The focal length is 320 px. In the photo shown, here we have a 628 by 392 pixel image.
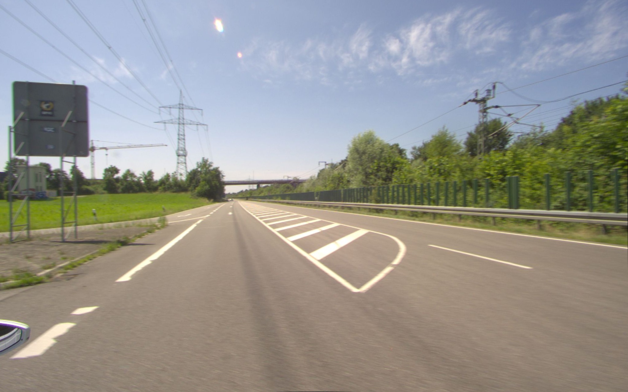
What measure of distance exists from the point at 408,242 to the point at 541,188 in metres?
7.88

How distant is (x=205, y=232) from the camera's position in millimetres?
14122

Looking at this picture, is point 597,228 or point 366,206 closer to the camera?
point 597,228

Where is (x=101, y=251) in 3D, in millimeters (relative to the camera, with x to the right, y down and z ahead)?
(-6033, 1359, 9106)

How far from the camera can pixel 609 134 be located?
10.9 metres

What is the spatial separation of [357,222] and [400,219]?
2869 millimetres

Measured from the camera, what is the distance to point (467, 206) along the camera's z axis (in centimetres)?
1466

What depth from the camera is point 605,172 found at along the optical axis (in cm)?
1100

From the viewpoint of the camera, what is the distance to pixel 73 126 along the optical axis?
11.8m

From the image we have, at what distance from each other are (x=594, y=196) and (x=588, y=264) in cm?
465

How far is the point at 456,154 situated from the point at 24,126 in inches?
866

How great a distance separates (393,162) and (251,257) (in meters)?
22.9

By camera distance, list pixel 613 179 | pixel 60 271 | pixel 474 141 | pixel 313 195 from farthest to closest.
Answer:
pixel 474 141, pixel 313 195, pixel 613 179, pixel 60 271

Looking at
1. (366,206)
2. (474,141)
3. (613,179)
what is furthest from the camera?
(474,141)

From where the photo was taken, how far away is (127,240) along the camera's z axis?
11.4 metres

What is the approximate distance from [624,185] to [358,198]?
17.6 metres

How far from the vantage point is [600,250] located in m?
7.49

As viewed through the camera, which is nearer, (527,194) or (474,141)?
(527,194)

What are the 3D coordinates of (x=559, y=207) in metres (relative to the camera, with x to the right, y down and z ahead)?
(9.97, 0.21, 13.05)

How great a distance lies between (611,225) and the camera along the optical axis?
28.8ft

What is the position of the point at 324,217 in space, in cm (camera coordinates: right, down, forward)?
(67, 99, 2134)

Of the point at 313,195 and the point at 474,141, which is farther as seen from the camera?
the point at 474,141

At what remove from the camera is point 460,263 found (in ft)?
21.6
